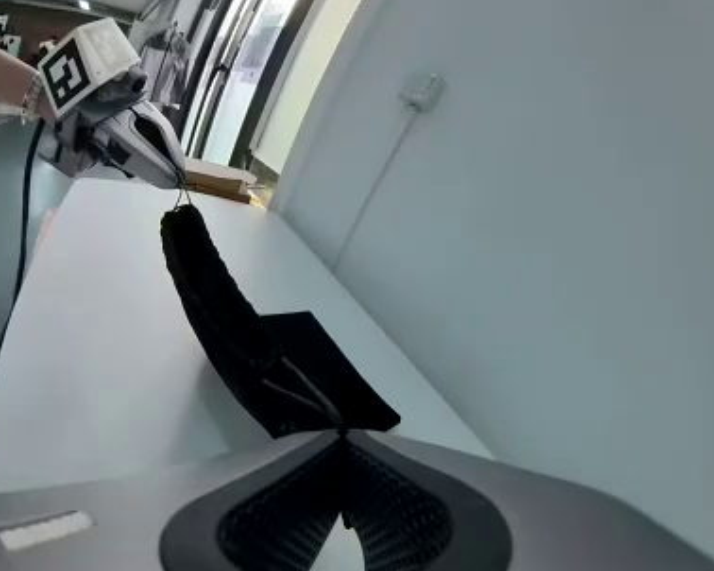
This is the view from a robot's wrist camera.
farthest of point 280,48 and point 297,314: Point 280,48.
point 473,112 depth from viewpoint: 0.558 m.
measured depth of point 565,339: 0.469 m.
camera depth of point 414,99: 0.612 m.
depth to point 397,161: 0.683 m.
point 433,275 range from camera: 0.635 m.
